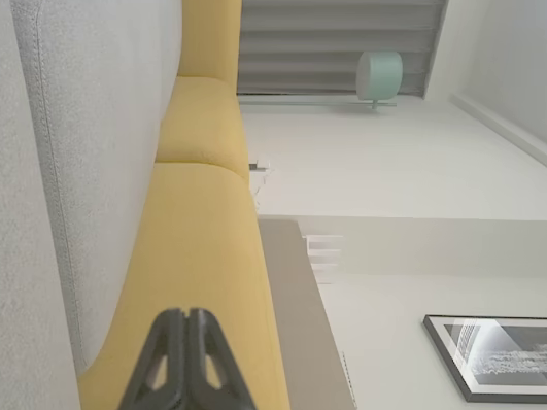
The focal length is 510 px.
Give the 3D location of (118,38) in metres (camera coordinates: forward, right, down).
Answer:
(0.802, -0.243, -0.261)

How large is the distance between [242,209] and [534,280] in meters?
1.575

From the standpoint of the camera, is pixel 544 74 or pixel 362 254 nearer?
pixel 362 254

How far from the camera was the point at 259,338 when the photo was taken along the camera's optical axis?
0.966 m

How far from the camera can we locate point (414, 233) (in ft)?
7.377

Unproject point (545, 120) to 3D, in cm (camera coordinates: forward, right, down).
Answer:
(316.8, 149.1, -45.5)

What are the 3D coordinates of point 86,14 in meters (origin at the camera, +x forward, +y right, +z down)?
(0.632, -0.233, -0.237)

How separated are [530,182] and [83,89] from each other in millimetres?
2556

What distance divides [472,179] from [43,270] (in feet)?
8.442

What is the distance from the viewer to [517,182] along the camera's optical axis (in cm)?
269.5

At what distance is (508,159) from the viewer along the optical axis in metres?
3.002

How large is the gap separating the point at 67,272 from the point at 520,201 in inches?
90.90

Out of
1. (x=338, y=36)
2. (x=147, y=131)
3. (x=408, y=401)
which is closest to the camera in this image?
(x=147, y=131)

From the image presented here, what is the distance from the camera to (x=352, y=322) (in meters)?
1.984

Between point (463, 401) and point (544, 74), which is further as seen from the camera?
point (544, 74)

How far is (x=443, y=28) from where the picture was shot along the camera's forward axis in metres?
3.921

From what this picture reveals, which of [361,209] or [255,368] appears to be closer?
[255,368]

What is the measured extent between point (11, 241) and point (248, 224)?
3.735 ft

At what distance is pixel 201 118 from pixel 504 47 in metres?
2.431

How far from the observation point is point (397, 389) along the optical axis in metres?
1.670

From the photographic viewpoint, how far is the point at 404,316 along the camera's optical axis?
2.049 m

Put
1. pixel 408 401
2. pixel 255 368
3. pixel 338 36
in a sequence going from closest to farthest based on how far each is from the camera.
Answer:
pixel 255 368 < pixel 408 401 < pixel 338 36

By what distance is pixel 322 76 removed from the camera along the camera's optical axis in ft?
13.045
